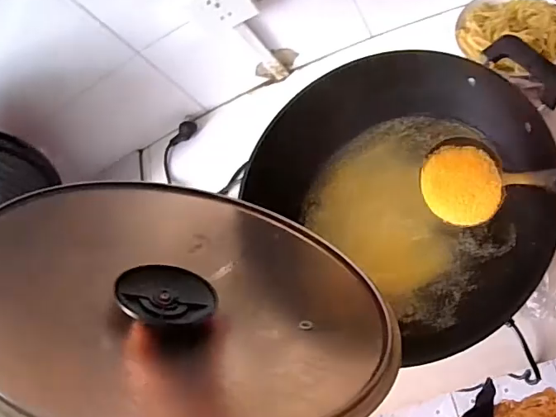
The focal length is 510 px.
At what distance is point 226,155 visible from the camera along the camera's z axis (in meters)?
0.86

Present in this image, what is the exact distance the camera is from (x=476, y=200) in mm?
482

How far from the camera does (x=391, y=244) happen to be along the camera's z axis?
0.58 metres

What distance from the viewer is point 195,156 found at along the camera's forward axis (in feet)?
2.99

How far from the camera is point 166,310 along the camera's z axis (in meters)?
0.36

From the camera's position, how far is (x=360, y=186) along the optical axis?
61.5 cm

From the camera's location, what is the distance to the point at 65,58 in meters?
0.74
